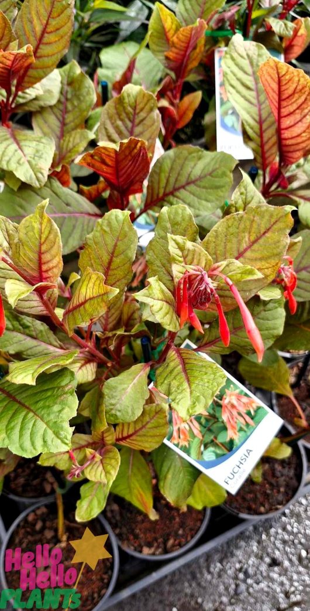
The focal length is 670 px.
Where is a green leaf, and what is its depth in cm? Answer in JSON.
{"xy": [250, 96], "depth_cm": 54.6}
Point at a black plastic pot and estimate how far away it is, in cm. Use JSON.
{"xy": [170, 554], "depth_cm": 59.5}
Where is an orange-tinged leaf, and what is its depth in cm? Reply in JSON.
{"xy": [120, 166], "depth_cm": 49.1}
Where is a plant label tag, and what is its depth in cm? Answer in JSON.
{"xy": [225, 434], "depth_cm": 52.3}
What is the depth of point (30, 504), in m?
0.638
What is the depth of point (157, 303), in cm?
41.1
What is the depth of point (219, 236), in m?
0.445
